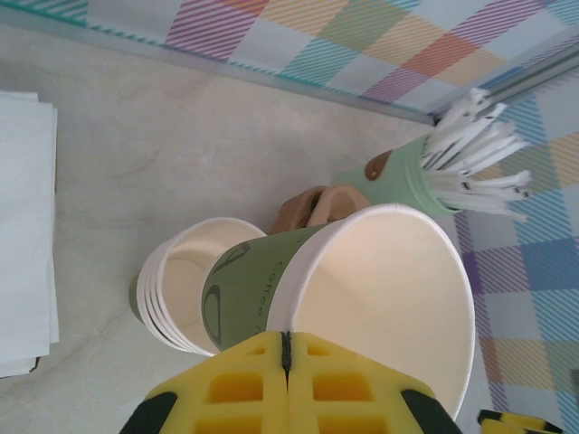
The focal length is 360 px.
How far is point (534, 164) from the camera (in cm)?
65.5
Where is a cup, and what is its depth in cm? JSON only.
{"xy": [380, 299], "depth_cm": 16.2}
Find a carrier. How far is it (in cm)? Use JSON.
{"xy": [312, 203], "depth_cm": 39.8}
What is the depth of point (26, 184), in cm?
27.3
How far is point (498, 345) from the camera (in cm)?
70.5
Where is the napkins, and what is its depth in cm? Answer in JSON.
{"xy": [23, 226], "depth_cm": 26.5}
